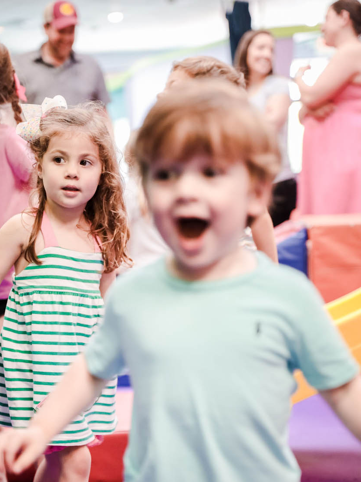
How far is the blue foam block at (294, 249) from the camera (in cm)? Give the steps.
Endpoints: (305, 228), (305, 275)
Real size ≈ 17.9 cm
Apparent size = 275 - 228 = 47 px
Focal length ≈ 710 px
Distance = focal length × real size / apparent size = 710 × 17.9 / 47 = 270.4 cm
